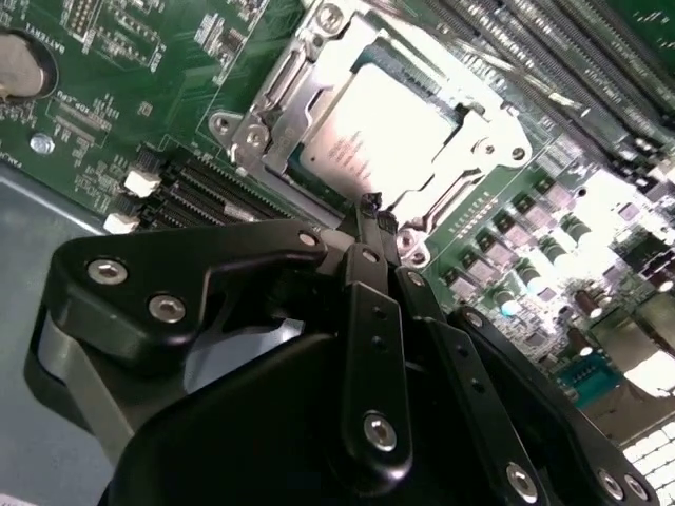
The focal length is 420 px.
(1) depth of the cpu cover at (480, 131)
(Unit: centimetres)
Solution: 14 centimeters, roughly.
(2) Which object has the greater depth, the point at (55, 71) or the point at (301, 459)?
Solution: The point at (55, 71) lies farther out.
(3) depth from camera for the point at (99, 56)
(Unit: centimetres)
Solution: Somewhere near 14 centimeters.
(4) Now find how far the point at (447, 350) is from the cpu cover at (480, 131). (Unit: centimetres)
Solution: Roughly 9 centimeters.
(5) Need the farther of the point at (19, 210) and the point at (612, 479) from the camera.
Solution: The point at (19, 210) is deeper.
